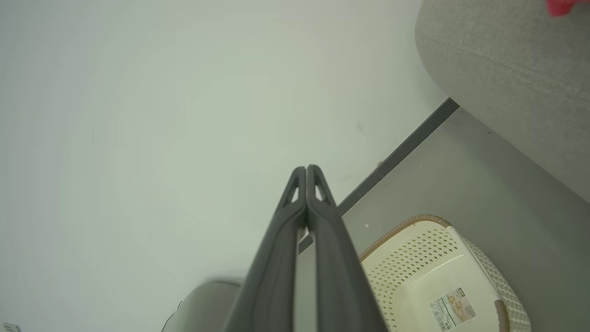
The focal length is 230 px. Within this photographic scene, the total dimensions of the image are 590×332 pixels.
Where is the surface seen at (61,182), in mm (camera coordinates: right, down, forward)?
(-739, 59, 693)

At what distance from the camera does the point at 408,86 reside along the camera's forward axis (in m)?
0.523

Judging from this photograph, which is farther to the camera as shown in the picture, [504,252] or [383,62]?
[383,62]

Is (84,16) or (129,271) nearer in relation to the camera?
(84,16)

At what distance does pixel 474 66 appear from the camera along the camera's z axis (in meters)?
0.223

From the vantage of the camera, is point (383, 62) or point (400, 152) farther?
point (400, 152)

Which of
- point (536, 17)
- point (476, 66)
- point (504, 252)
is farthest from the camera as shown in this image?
point (504, 252)

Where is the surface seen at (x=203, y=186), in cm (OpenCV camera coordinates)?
(-28.7, 6.9, 72.7)

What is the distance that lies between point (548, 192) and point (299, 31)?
1.697 feet

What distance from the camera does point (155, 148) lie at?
0.628 metres

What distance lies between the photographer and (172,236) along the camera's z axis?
2.928 ft

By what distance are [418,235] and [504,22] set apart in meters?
0.351

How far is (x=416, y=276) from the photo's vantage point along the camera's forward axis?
48.3 centimetres

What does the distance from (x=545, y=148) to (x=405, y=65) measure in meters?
0.368

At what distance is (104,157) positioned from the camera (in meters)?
0.639

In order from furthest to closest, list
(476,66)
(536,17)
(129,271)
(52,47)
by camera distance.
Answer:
(129,271) → (52,47) → (476,66) → (536,17)

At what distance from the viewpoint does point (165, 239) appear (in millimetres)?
907

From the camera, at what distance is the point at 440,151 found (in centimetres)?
55.4

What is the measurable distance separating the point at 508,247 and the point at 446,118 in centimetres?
32.6

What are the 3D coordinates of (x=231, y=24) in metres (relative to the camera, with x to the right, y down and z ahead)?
(-0.122, -0.275, 0.441)

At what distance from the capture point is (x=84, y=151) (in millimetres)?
623

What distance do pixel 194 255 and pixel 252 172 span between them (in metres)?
0.568

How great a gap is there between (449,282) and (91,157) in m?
0.938
